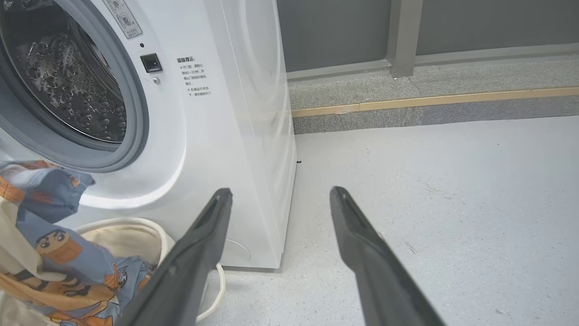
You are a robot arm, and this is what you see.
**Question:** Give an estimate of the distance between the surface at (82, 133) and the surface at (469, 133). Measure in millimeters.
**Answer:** 1154 millimeters

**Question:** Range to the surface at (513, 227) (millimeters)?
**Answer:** 586 millimeters

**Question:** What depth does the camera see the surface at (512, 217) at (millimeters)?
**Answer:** 609 millimeters

